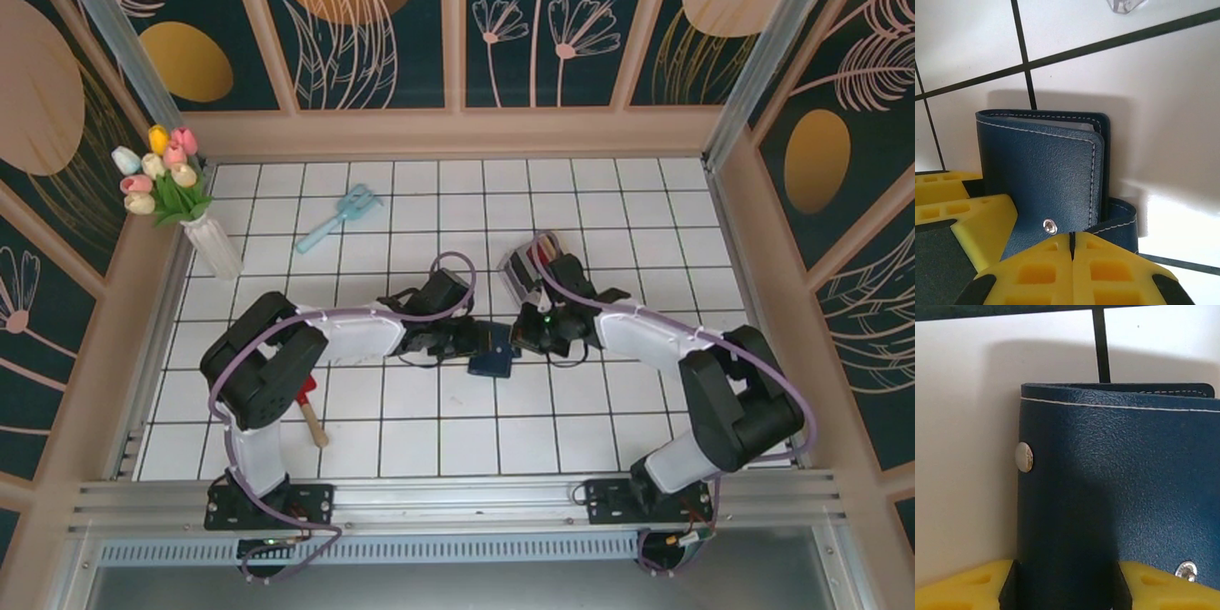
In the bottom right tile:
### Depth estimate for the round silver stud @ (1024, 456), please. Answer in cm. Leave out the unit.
7.9

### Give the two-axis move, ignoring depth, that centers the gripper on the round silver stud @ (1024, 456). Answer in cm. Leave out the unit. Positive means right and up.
(-1.0, +3.5)

